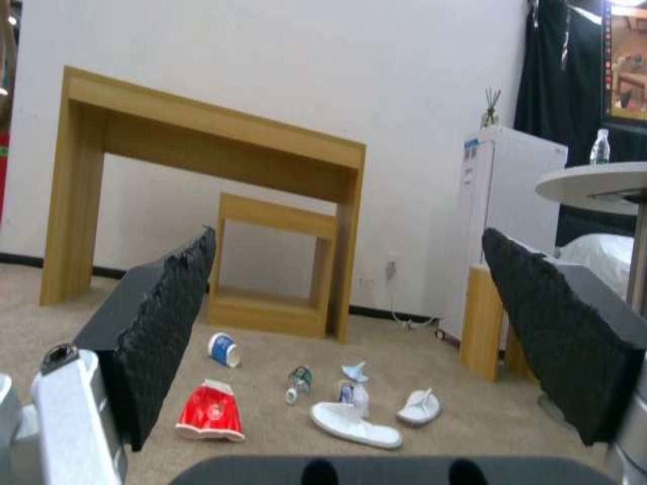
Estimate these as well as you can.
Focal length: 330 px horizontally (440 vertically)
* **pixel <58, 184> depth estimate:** 1414 millimeters
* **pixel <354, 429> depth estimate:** 928 millimeters
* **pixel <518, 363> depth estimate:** 1795 millimeters
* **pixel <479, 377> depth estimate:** 1629 millimeters
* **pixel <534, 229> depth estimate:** 1976 millimeters
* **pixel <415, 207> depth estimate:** 2513 millimeters
